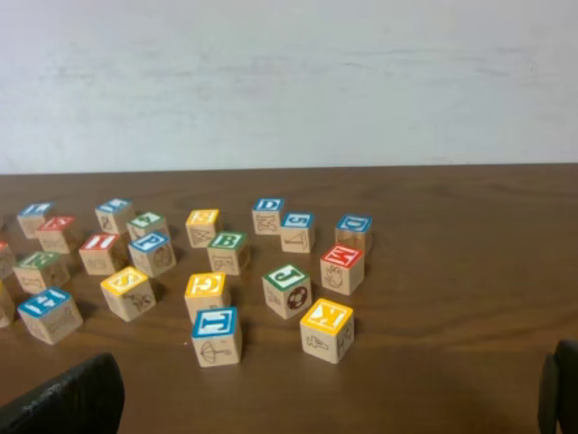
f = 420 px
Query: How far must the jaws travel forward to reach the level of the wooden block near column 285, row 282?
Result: Around 8.9 in to go.
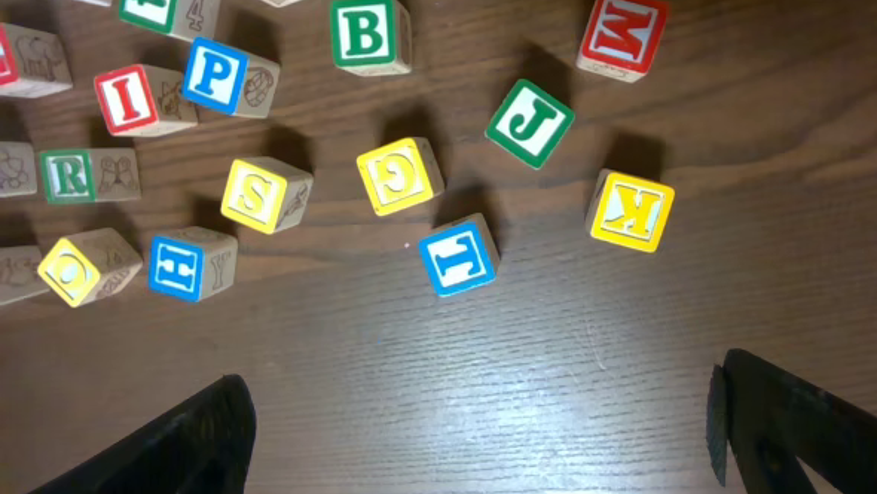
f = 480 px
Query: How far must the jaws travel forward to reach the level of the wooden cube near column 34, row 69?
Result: Around 7.6 in to go.
